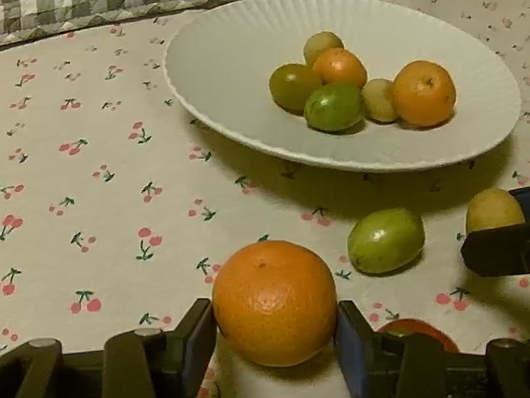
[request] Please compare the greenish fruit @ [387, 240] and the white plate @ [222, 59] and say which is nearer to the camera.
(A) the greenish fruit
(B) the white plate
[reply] A
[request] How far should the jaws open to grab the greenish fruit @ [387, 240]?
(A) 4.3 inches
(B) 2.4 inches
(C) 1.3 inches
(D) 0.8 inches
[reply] C
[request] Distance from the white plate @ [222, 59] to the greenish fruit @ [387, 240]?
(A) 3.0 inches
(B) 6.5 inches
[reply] B
